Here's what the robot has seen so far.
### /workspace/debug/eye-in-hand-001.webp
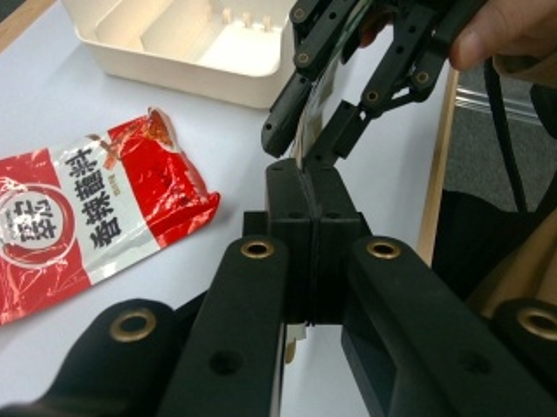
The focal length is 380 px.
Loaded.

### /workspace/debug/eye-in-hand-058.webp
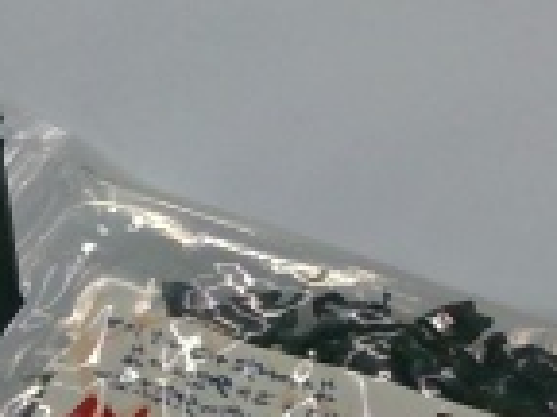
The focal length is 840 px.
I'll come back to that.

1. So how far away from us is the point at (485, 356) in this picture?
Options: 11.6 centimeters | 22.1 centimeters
22.1 centimeters
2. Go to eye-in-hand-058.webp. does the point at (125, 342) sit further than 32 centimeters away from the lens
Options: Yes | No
No
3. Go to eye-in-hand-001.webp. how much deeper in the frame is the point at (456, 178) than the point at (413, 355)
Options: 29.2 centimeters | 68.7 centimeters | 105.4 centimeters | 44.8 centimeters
105.4 centimeters
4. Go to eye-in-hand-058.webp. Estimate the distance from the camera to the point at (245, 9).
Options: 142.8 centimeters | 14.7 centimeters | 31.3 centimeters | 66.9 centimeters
31.3 centimeters
